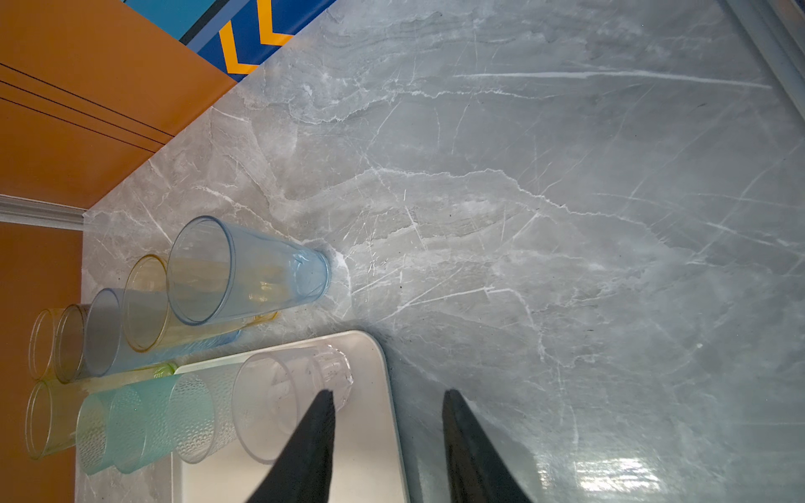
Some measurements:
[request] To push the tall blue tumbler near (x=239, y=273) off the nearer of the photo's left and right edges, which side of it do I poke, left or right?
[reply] right
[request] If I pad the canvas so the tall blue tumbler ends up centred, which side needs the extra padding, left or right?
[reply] left
